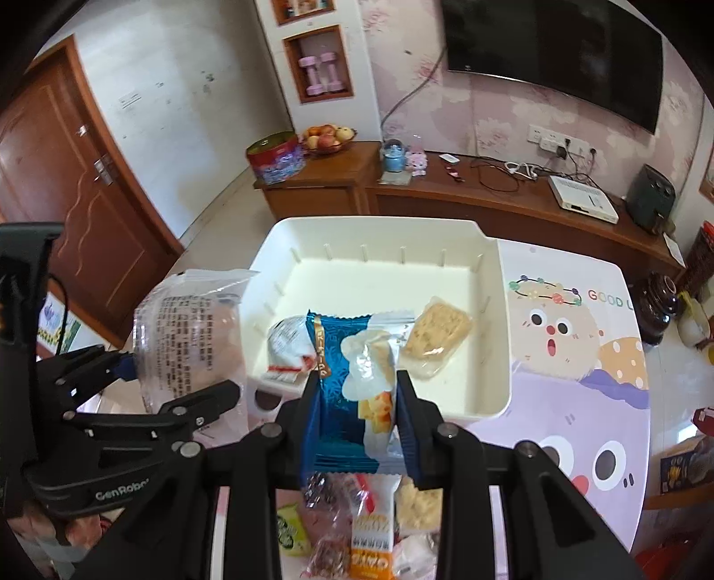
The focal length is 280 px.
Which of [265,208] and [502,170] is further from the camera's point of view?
[265,208]

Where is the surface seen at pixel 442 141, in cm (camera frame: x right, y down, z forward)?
(42.3, -83.2, 114.2)

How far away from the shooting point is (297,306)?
40.1 centimetres

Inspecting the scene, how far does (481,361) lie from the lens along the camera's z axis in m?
0.297

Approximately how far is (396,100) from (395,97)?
2.1 centimetres

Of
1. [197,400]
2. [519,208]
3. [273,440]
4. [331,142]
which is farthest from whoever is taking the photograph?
[331,142]

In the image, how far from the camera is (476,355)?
12.10 inches

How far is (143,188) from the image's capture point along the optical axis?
4.291 ft

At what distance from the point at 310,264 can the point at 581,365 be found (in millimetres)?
440

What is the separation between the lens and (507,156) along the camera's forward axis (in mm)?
1064

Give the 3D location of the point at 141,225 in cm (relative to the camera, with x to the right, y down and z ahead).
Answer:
(-160.1, -60.1, 147.5)

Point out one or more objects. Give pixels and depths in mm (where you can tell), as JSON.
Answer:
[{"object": "white bin", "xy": [496, 357], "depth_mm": 251}, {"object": "white wrapped snack", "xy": [288, 344], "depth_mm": 296}, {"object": "dark nut pack", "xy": [330, 553]}, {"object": "pale cracker pack", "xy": [437, 335], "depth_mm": 304}, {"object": "wooden sideboard", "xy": [446, 196], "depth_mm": 998}]

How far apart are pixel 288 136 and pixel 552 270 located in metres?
1.170

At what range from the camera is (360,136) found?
1.160 m

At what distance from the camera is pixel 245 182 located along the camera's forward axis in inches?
86.36

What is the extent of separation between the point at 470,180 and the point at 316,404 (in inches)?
47.58

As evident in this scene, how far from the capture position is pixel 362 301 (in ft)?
1.265

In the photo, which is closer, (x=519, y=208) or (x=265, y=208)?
(x=519, y=208)
